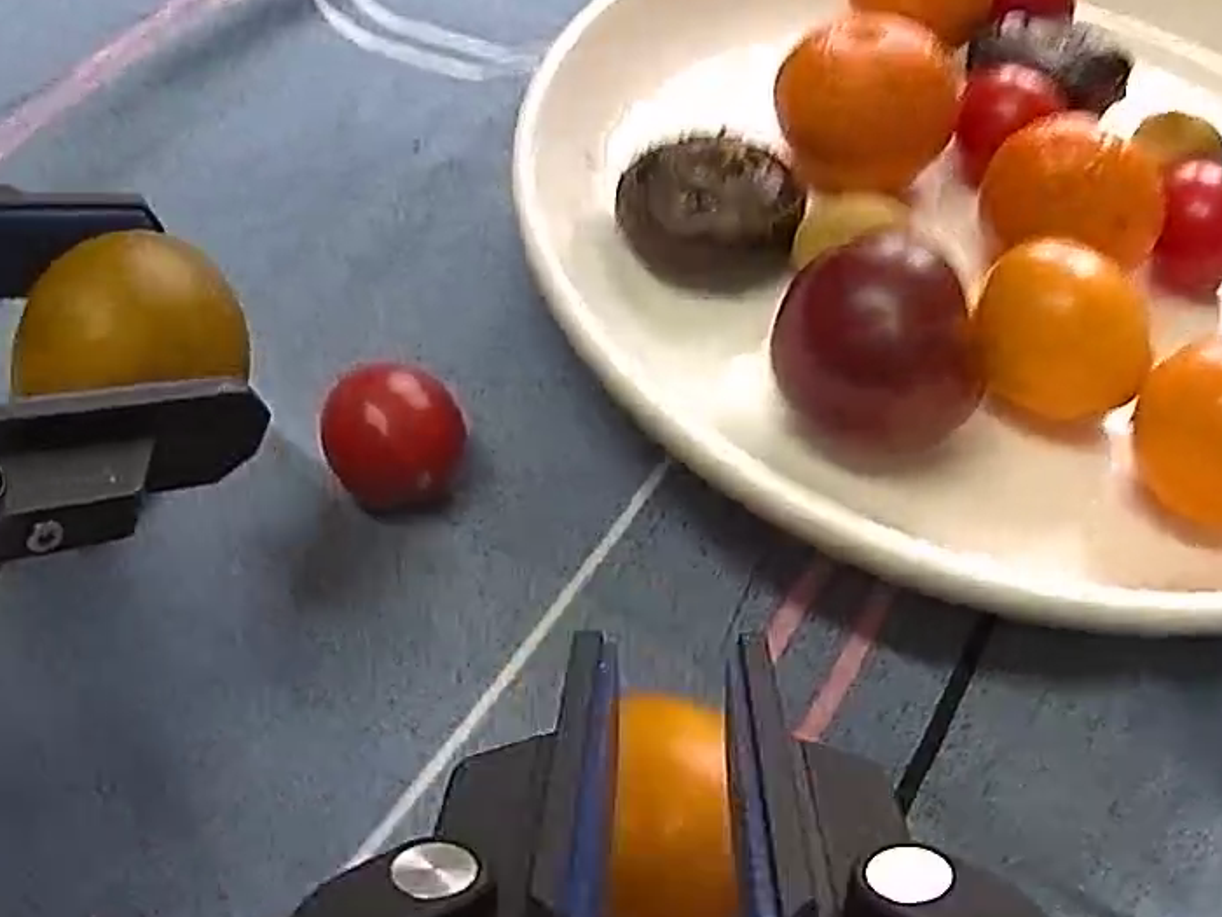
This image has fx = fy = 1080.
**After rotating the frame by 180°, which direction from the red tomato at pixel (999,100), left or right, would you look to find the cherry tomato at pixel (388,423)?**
right

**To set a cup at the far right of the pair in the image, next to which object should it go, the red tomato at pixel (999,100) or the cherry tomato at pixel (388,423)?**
the red tomato

